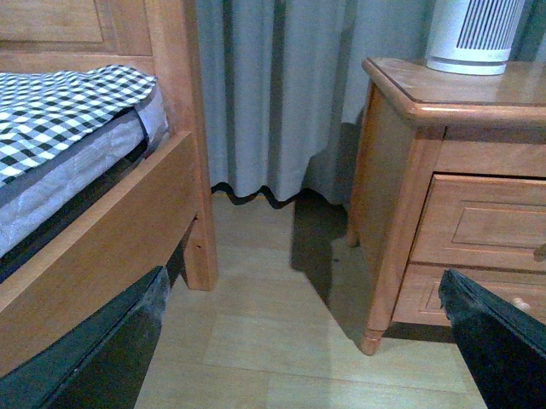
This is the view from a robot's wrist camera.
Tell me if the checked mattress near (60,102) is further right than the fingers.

No.

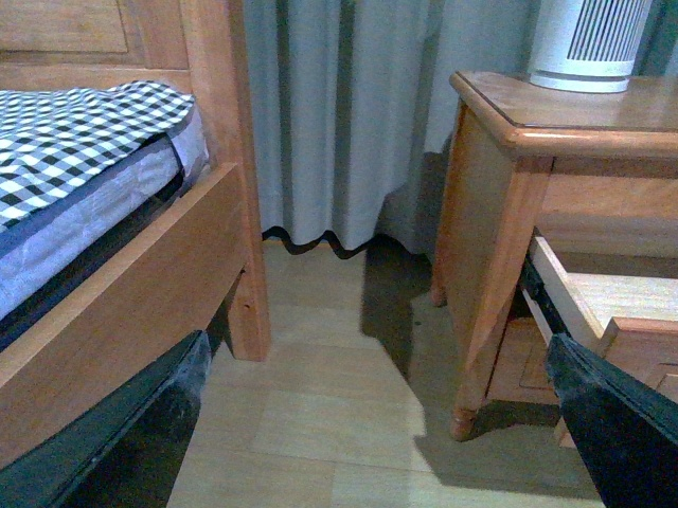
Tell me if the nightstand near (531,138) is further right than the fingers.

Yes.

